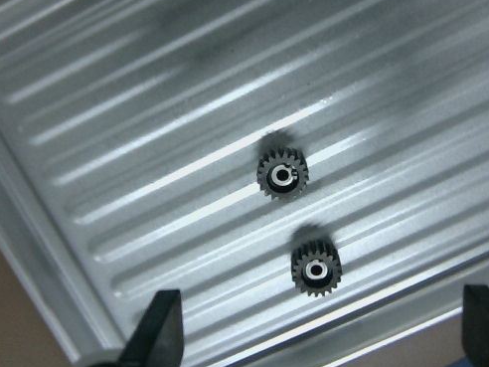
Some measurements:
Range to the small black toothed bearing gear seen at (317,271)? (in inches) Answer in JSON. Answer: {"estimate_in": 8.0}
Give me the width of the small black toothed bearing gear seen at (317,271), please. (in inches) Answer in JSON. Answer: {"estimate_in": 0.8}
